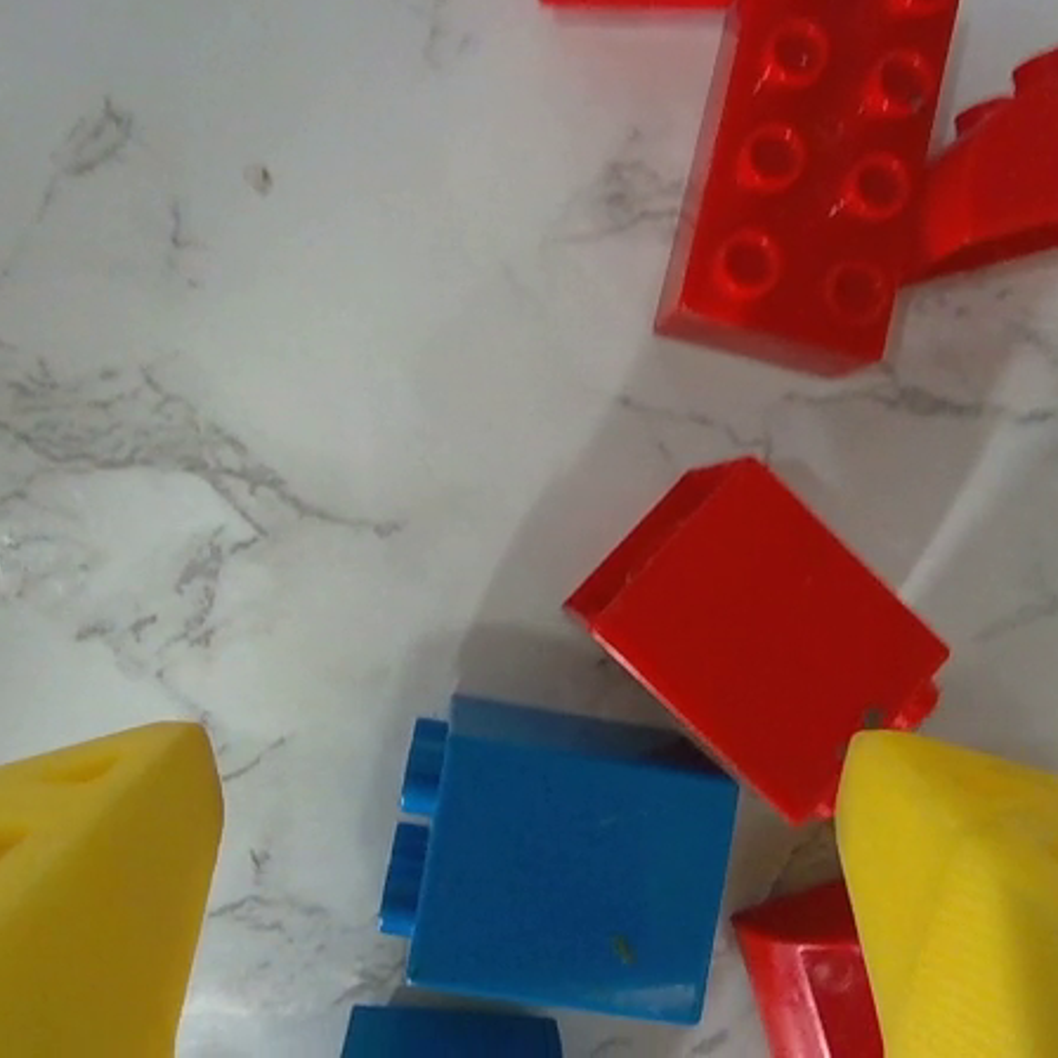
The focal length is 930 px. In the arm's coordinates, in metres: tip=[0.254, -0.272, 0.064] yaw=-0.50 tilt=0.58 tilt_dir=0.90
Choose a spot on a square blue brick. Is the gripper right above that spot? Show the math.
Square blue brick: at (572, 882)
Where the gripper would land: (511, 728)
Error right in the picture ≈ 0.007 m
Error up in the picture ≈ -0.020 m
Picture right, in the arm's axes = (cos(yaw), sin(yaw)) = (cos(-0.50), sin(-0.50)) = (0.878, -0.479)
Picture up, in the arm's axes = (-sin(yaw), cos(yaw)) = (0.479, 0.878)
Move = error right × picture right + error up × picture up = 0.007 × (0.878, -0.479) + (-0.020) × (0.479, 0.878) = (-0.003, -0.021) m
Target = tip + move = (0.254, -0.272) + (-0.003, -0.021) = (0.251, -0.293) m
Length of the move = √((-0.003)² + (-0.021)²) = 0.021 m
Lined up (within 0.02 m)? 0.021 ≥ 0.02, so no
